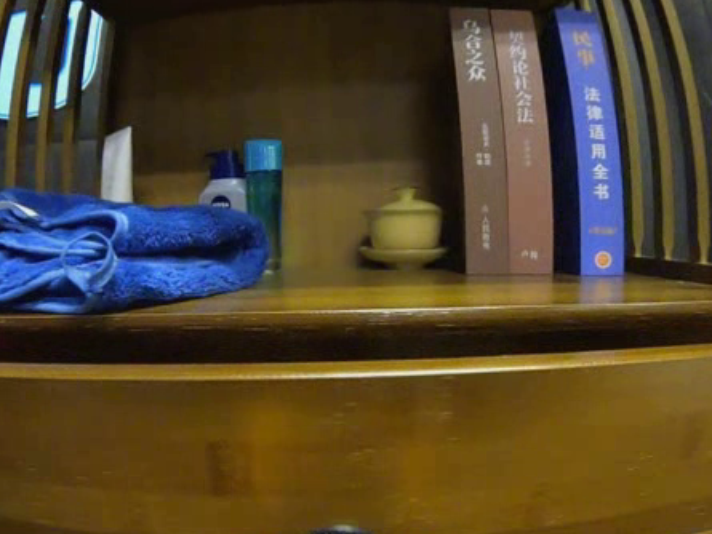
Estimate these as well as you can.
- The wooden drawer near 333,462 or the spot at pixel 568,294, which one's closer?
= wooden drawer near 333,462
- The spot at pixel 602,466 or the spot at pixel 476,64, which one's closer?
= spot at pixel 602,466
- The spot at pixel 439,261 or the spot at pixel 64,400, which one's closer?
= spot at pixel 64,400
